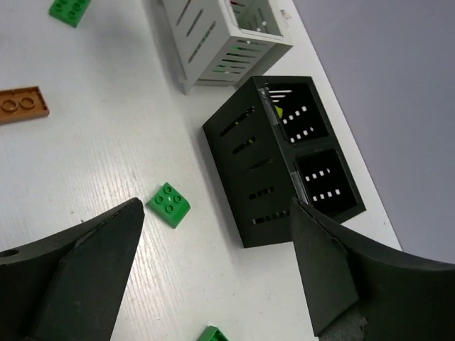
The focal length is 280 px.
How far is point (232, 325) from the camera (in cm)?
34.7
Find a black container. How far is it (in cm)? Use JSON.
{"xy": [277, 152], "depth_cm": 30.1}
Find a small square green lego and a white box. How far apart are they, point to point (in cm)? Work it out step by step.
Small square green lego: pixel (168, 202), depth: about 33.3 cm
White box: pixel (229, 40), depth: about 32.2 cm
Gap in the image plane: about 20.3 cm
Depth gap = 33.3 - 32.2 = 1.1 cm
Straight-line distance = sqrt(gap in the image plane^2 + depth gap^2) = sqrt(20.3^2 + 1.1^2) = 20.3 cm
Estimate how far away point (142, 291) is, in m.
0.306
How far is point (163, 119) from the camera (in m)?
0.385
